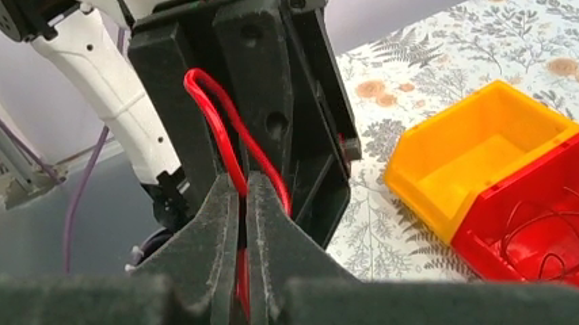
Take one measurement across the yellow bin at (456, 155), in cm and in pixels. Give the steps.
Physical span ≈ 18.1 cm
Edges: (408, 203), (530, 98)
Apparent span = √((530 - 408)² + (203 - 98)²) = 161 px
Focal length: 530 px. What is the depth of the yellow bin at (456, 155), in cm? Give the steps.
Distance from the camera = focal length · physical span / apparent span = 530 · 18.1 / 161 = 59.6 cm
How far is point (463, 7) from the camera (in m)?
0.915
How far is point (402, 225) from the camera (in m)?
0.613
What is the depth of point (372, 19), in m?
0.960
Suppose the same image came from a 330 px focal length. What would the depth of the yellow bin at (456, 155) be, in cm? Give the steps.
Distance from the camera = focal length · physical span / apparent span = 330 · 18.1 / 161 = 37.1 cm
